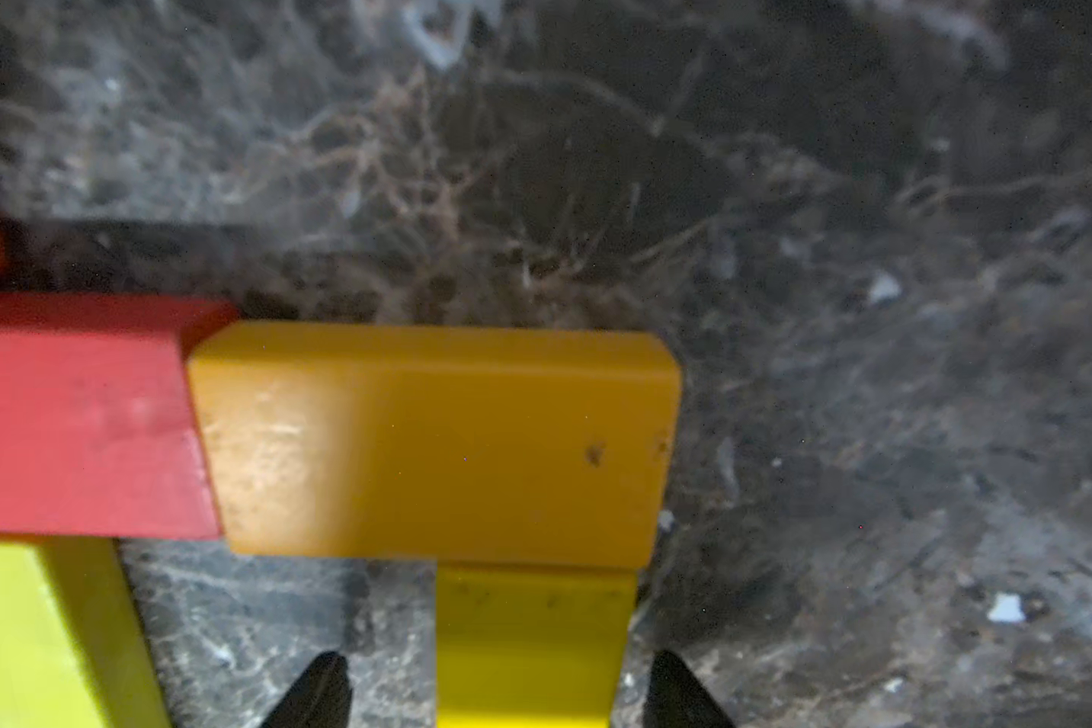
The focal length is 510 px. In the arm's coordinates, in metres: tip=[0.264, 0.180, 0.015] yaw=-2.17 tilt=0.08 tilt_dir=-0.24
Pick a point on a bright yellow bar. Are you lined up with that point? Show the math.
Bright yellow bar: at (527, 696)
Where the gripper would land: (494, 672)
Error right in the image ≈ 0.006 m
Error up in the image ≈ 0.008 m, after correcting for the viewing angle (in raw pixels, the point is below the landing spot)
Image right, in the arm's axes = (cos(yaw), sin(yaw)) = (cos(-2.17), sin(-2.17)) = (-0.564, -0.826)
Image up, in the arm's axes = (-sin(yaw), cos(yaw)) = (0.826, -0.564)
Move = error right * image right + error up * image up = 0.006 * (-0.564, -0.826) + 0.008 * (0.826, -0.564) = (0.003, -0.009) m
Target = tip + move = (0.264, 0.180) + (0.003, -0.009) = (0.267, 0.171) m
Length of the move = sqrt(0.003^2 + (-0.009)^2) = 0.009 m
Lined up (within 0.02 m)? 0.009 < 0.02, so yes
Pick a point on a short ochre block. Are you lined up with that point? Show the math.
Short ochre block: at (440, 443)
Where the gripper would land: (494, 672)
Error right in the image ≈ -0.008 m
Error up in the image ≈ 0.050 m
Image right, in the arm's axes = (cos(yaw), sin(yaw)) = (cos(-2.17), sin(-2.17)) = (-0.564, -0.826)
Image up, in the arm's axes = (-sin(yaw), cos(yaw)) = (0.826, -0.564)
Move = error right * image right + error up * image up = -0.008 * (-0.564, -0.826) + 0.050 * (0.826, -0.564) = (0.046, -0.022) m
Target = tip + move = (0.264, 0.180) + (0.046, -0.022) = (0.310, 0.158) m
Length of the move = sqrt(0.046^2 + (-0.022)^2) = 0.051 m
Lined up (within 0.02 m)? 0.051 >= 0.02, so no
